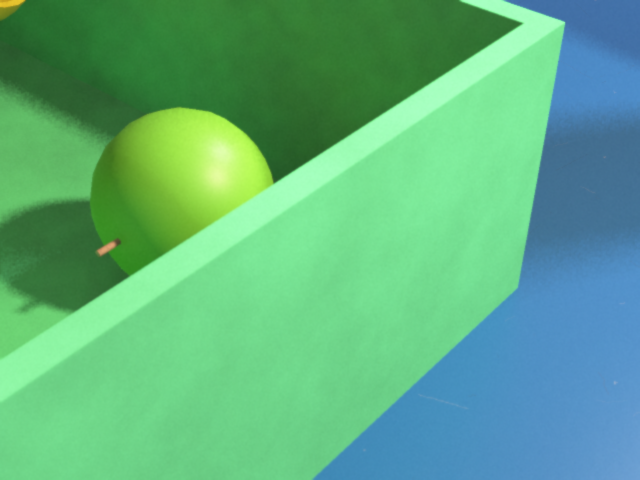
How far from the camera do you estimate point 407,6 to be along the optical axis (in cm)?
39.4

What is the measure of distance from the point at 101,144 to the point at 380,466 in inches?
9.12

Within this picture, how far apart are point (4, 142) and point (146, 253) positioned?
0.526ft

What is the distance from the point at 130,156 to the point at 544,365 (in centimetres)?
17.4

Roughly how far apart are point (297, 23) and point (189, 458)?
0.210 metres

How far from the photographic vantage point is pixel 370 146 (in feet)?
0.983

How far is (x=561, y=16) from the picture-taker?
0.641m

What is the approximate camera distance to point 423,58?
0.400 meters

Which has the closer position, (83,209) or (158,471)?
(158,471)

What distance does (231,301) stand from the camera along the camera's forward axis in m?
0.272

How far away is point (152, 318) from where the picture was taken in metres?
0.249

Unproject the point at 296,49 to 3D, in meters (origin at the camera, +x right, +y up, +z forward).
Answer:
(-0.010, 0.080, 0.443)

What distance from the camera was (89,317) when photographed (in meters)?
0.240

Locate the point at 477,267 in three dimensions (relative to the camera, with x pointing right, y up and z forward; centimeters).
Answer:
(5.9, -1.0, 39.5)

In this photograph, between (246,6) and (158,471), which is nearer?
(158,471)

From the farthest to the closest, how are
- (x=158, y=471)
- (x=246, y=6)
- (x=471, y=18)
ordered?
(x=246, y=6) → (x=471, y=18) → (x=158, y=471)

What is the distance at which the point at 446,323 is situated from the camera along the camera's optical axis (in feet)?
1.291

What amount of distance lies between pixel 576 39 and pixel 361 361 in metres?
0.339

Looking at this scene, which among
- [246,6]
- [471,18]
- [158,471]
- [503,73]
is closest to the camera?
[158,471]

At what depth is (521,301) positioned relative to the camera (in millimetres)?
432

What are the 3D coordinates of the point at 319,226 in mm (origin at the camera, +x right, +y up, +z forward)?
(0, 4, 292)

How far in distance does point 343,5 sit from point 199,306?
0.191 metres

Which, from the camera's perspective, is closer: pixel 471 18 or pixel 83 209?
pixel 471 18
